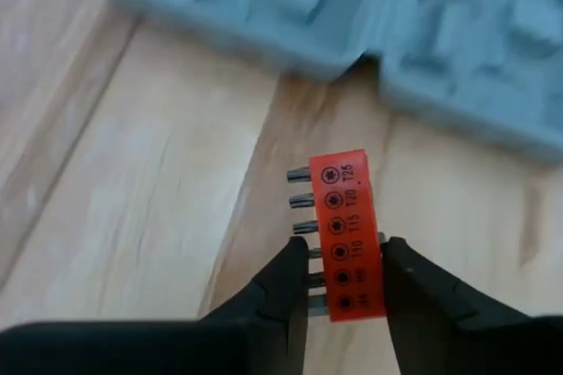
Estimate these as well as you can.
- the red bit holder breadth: 0.6 in
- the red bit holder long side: 1.9 in
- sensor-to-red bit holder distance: 3.9 in
